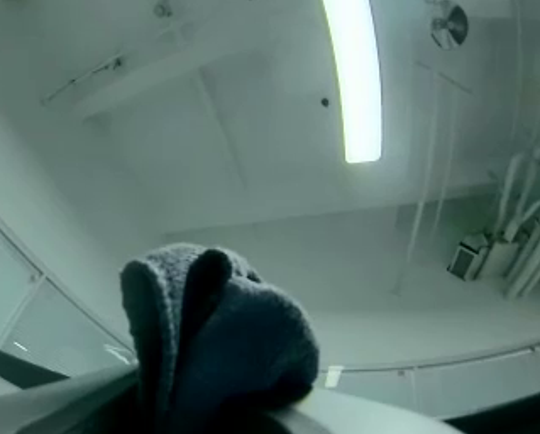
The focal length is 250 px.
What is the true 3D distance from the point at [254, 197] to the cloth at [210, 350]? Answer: They're about 245.3 cm apart.
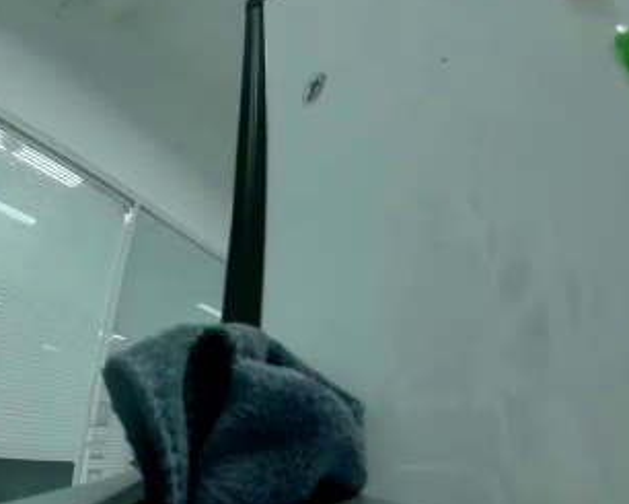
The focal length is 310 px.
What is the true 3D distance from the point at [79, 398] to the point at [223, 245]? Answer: They're about 147.5 cm apart.
